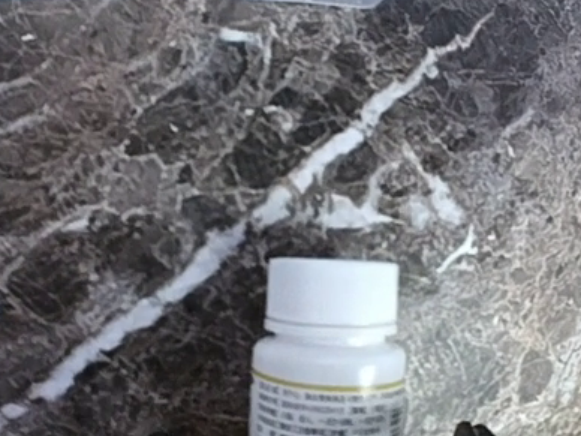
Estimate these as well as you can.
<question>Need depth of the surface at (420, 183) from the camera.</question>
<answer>14.0 cm.</answer>
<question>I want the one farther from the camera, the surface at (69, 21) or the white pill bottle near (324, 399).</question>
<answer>The surface at (69, 21).</answer>
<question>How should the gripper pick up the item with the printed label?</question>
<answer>Grip it gently around the sides and keep it upright so it doesn't get squeezed or tipped.</answer>
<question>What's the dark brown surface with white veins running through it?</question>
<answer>a marble-look stone surface</answer>
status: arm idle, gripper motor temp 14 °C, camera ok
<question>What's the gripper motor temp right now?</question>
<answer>14 °C</answer>
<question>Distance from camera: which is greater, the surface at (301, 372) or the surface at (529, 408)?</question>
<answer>The surface at (529, 408).</answer>
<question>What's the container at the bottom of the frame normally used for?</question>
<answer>holding pills or supplements</answer>
